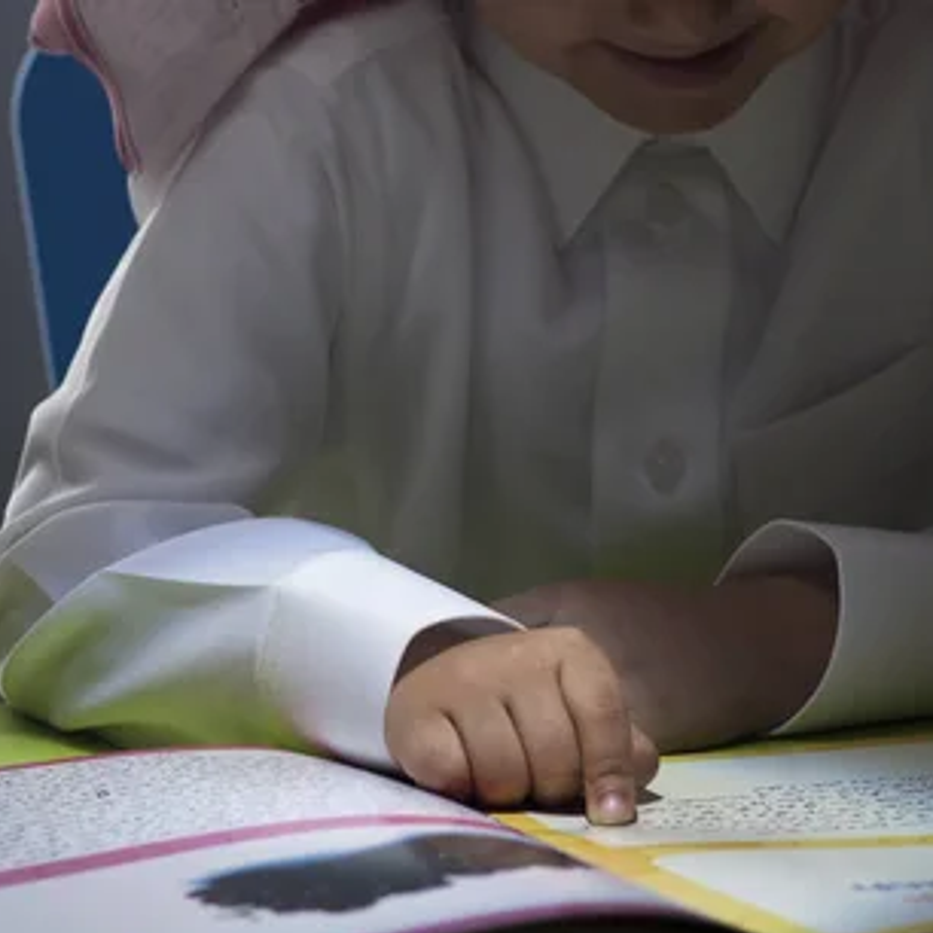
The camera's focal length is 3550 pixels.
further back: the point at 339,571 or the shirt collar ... the shirt collar
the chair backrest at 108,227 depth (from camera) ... 120.5 centimeters
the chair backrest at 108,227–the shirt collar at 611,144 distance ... 20.1 centimeters
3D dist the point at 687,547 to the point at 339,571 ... 20.9 centimeters
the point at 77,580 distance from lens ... 100.0 centimeters
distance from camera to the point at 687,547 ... 112.4 centimeters
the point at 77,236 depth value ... 120.4 centimeters
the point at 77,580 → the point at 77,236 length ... 23.4 centimeters
